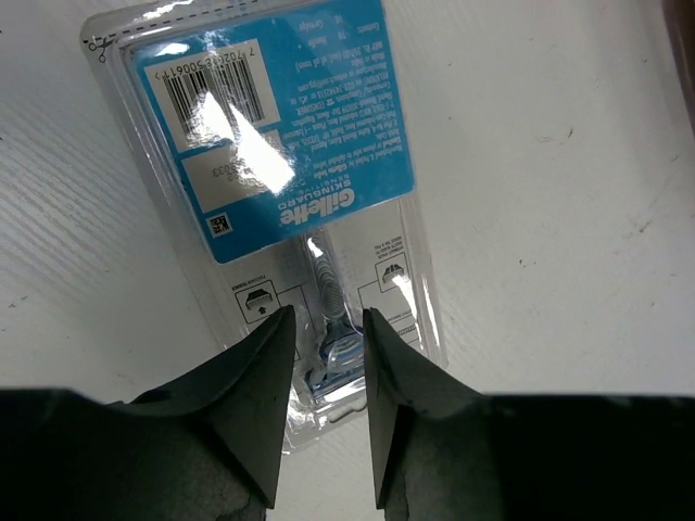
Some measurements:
Could you work out the distance between the spot at pixel <345, 47> and the spot at pixel <457, 399> (inches)? approx 4.5 inches
What's the camera's distance to the spot at pixel <491, 109> (inches)? That's 7.5 inches.
Camera-wise, the spot at pixel <345, 47> or the spot at pixel <406, 183>, which is closer? Pretty sure it's the spot at pixel <345, 47>.
